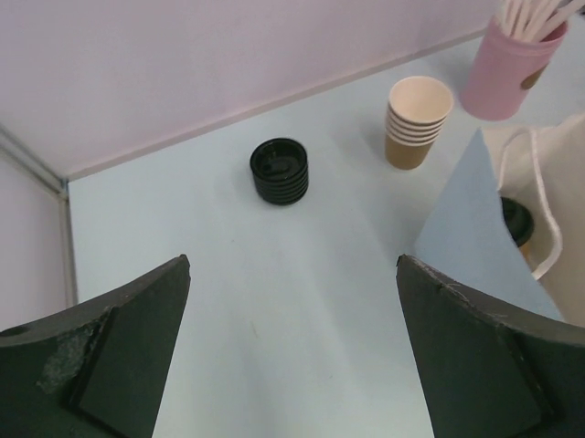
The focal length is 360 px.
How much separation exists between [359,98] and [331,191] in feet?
0.730

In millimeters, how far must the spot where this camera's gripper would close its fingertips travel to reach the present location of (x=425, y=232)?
367

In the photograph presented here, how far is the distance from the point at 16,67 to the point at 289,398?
1.923 feet

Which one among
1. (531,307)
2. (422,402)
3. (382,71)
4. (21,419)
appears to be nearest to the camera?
(21,419)

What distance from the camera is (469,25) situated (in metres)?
0.755

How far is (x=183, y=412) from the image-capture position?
46.1 cm

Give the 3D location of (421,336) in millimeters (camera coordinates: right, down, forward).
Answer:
(43, 39, 122)

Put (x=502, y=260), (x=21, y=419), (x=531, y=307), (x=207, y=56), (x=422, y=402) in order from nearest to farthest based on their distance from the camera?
(x=21, y=419), (x=531, y=307), (x=502, y=260), (x=422, y=402), (x=207, y=56)

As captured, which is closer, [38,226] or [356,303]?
[356,303]

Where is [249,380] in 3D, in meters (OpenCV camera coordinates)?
(-0.061, 0.212, 0.472)

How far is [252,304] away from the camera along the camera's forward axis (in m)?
0.521

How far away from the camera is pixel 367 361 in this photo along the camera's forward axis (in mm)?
471

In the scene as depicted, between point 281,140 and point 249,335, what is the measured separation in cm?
29.7

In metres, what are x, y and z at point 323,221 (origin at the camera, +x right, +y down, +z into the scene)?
(0.044, -0.001, 0.574)

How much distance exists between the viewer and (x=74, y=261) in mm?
581

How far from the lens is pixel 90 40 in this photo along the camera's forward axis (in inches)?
19.72

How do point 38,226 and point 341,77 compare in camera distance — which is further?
point 341,77

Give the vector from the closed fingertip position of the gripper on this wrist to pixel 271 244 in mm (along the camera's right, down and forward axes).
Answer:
(-37, 18, 414)

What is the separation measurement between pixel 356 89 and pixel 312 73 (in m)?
0.094

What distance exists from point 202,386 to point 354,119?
51.4cm

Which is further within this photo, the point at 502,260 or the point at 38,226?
the point at 38,226

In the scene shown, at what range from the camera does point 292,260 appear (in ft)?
1.794

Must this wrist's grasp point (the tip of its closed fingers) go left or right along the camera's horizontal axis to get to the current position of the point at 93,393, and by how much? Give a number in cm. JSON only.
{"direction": "left", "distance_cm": 4.4}

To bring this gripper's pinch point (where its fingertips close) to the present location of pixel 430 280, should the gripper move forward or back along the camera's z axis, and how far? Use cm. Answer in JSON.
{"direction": "back", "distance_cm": 3.6}

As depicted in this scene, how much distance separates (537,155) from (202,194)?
0.482m

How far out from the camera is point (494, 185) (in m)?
0.280

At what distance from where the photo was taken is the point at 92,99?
0.574m
